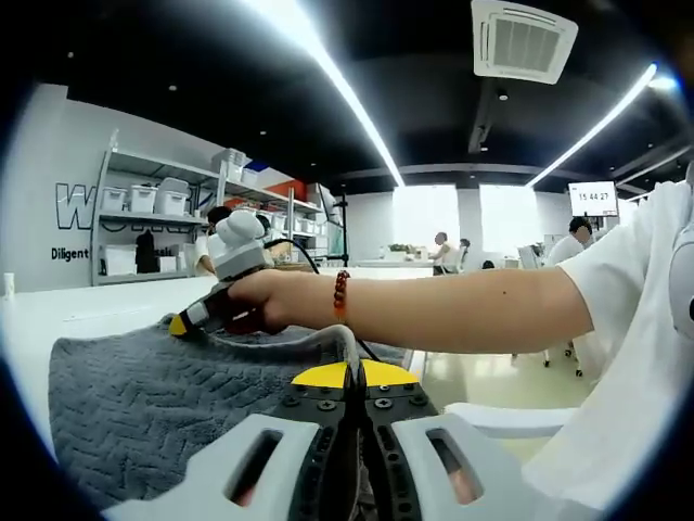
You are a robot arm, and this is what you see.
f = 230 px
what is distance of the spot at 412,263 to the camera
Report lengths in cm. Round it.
About 336 cm from the camera.
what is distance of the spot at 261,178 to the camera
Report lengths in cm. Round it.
About 378 cm from the camera.
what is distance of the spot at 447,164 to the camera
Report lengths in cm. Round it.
About 447 cm from the camera.
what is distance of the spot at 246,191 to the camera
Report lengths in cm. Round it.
About 297 cm from the camera.
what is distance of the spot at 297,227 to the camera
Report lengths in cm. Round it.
About 409 cm from the camera.
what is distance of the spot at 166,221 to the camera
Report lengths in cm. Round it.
About 189 cm from the camera.
